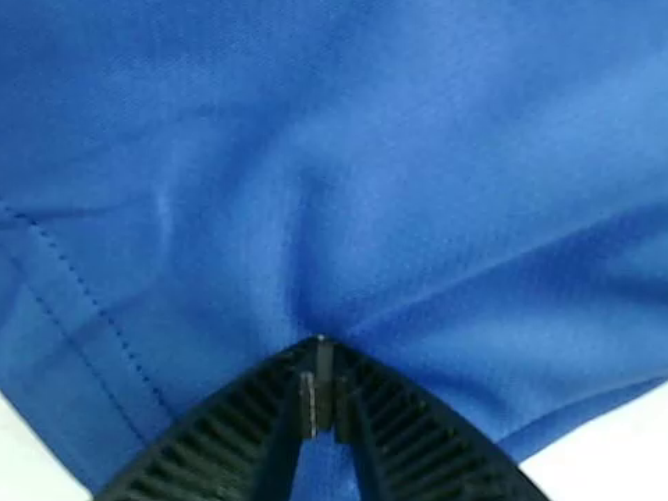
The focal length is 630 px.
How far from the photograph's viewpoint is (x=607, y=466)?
0.125 m

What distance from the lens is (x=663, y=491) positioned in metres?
0.127

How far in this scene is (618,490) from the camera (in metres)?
0.127

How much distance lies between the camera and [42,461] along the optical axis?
0.451 ft
